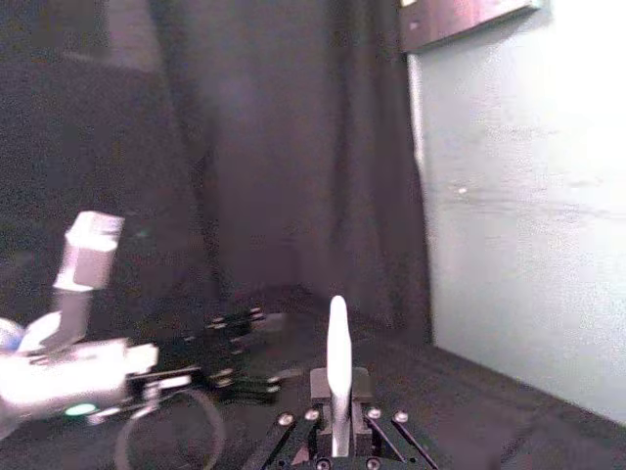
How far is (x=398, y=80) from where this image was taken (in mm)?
793

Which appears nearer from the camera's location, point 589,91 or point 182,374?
point 182,374

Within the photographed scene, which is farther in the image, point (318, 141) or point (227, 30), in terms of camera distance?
point (318, 141)

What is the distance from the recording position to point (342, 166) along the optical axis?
82.4 cm

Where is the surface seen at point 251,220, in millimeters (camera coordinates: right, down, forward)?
(-124, -31, 790)

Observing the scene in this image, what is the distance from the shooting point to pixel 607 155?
56.8cm

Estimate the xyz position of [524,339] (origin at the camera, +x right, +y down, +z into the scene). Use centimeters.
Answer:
(40.8, 19.9, 73.5)

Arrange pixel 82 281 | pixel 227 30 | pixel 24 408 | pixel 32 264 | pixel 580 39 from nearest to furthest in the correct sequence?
pixel 82 281 → pixel 24 408 → pixel 580 39 → pixel 32 264 → pixel 227 30

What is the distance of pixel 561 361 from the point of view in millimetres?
688

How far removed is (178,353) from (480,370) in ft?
1.182

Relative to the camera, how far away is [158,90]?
0.668m

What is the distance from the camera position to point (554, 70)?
59.9 cm

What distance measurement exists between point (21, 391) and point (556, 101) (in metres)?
0.763

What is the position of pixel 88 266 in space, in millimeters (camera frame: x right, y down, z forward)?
(-151, 21, 258)

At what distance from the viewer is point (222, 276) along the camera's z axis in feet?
2.592

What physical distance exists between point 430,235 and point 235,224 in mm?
430

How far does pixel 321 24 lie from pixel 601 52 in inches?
18.61

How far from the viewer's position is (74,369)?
30.5 cm

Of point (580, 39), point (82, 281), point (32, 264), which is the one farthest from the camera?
point (32, 264)

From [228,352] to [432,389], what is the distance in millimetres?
252

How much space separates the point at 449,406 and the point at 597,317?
380 millimetres

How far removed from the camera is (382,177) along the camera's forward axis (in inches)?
32.79

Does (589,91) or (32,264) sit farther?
(32,264)
